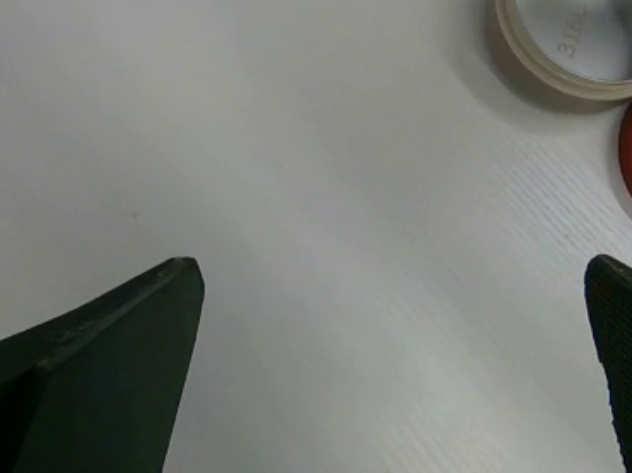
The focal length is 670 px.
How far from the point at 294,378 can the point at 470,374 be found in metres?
0.10

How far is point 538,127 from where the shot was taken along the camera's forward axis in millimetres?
395

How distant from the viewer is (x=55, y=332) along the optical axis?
0.348ft

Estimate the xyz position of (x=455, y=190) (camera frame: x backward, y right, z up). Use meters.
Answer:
(-0.389, 0.083, 0.027)

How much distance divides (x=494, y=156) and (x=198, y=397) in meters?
0.22

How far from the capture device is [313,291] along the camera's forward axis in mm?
380

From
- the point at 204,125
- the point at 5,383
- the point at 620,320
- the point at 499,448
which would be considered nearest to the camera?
the point at 5,383

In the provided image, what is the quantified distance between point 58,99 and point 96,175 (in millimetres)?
51

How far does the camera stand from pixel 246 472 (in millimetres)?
366

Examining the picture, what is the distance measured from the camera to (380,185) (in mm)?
389

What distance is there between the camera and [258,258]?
1.257ft

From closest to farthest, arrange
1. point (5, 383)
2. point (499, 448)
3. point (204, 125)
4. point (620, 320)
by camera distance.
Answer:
point (5, 383)
point (620, 320)
point (499, 448)
point (204, 125)

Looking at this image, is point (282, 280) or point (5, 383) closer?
point (5, 383)

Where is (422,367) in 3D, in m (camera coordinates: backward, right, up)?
(-0.374, 0.060, -0.073)

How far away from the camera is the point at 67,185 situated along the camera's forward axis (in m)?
0.39

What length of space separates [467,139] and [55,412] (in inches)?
13.20

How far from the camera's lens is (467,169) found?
0.39 metres

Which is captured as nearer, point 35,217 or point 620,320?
point 620,320

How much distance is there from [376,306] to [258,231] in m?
0.08

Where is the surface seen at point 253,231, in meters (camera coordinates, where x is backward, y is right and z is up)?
(-0.385, -0.035, 0.003)

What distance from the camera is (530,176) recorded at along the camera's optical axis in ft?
1.28

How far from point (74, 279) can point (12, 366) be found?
0.994 ft
